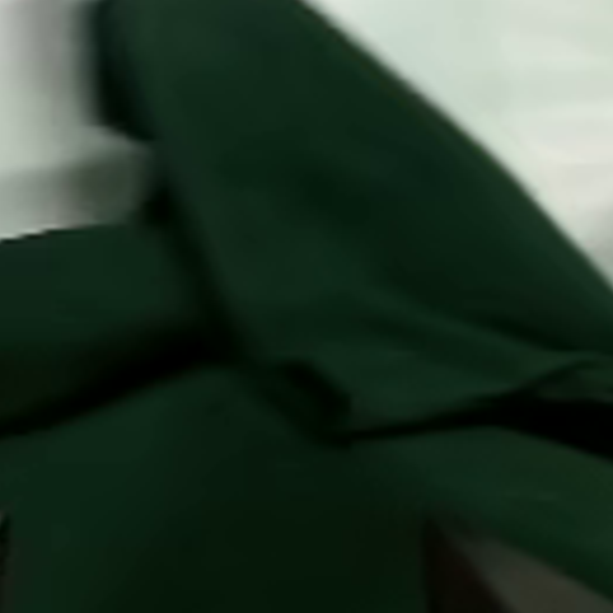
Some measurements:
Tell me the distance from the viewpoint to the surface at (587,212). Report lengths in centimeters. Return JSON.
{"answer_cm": 33}
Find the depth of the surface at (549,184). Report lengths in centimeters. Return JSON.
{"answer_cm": 33}
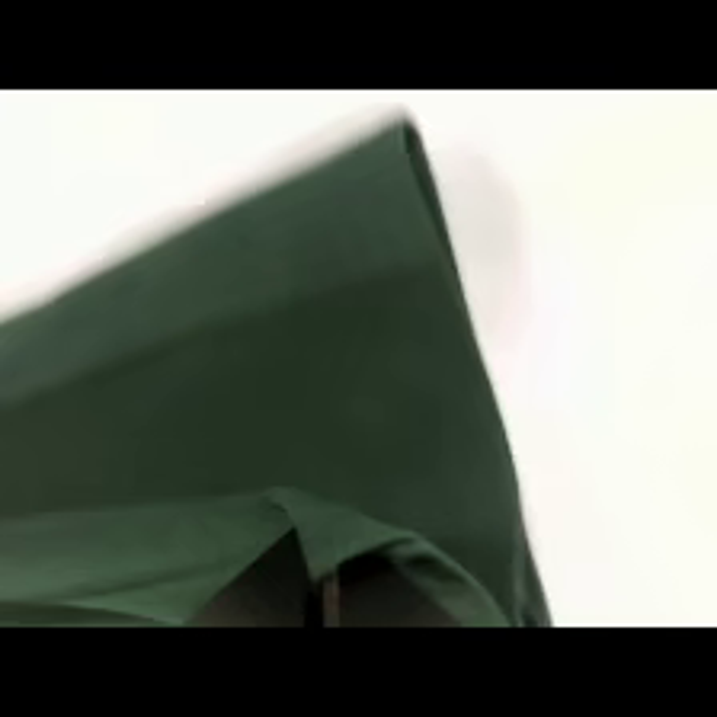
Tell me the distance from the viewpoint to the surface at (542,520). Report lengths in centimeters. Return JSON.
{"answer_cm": 22}
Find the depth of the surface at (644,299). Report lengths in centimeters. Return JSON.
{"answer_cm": 19}
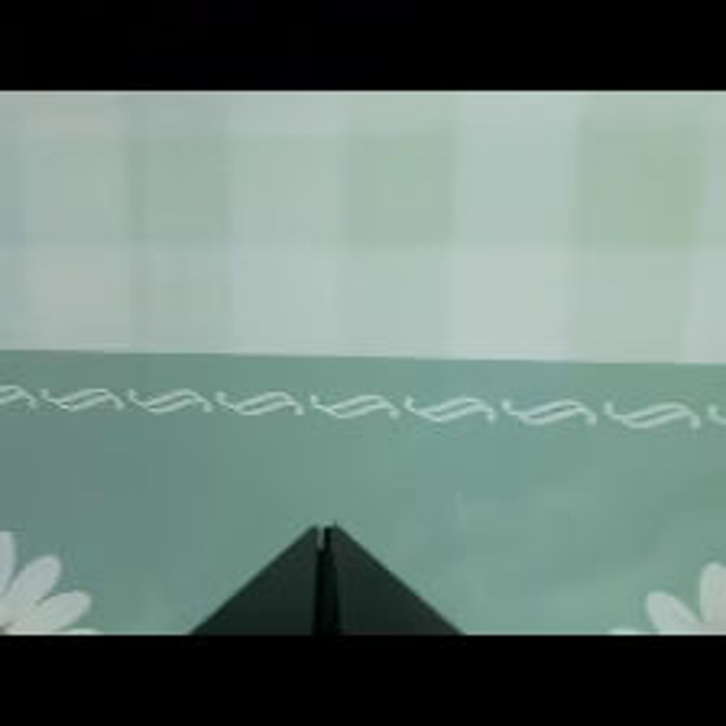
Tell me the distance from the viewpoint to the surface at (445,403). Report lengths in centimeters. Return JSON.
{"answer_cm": 29}
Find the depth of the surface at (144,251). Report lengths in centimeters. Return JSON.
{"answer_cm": 30}
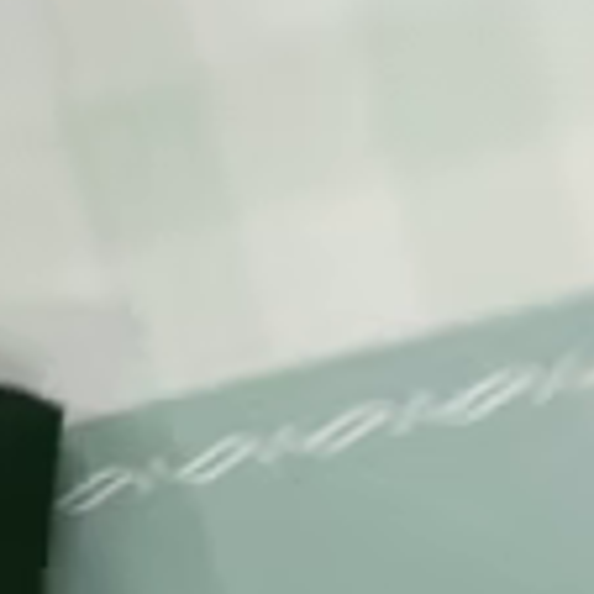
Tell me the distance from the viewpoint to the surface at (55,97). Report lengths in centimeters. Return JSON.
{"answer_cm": 33}
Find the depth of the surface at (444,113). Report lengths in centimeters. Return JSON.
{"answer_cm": 31}
